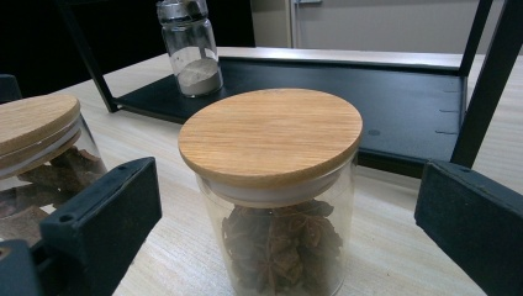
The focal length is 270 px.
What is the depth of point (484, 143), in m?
0.208
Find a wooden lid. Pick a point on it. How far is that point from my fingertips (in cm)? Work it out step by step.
Where the fingertips would meet: pixel (282, 163), depth ≈ 11.2 cm
Wooden lid: pixel (271, 138), depth ≈ 9.0 cm
Ahead = object depth - fingertip depth = 9.0 - 11.2 = -2.2 cm
Right of the fingertips ≈ -0.5 cm
Down from the fingertips ≈ -1.0 cm
Straight-line distance = √(ahead² + right² + down²) = √((-2.2)² + (-0.5)² + (-1.0)²) = 2.5 cm
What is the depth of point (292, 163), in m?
0.077
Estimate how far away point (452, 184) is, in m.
0.075
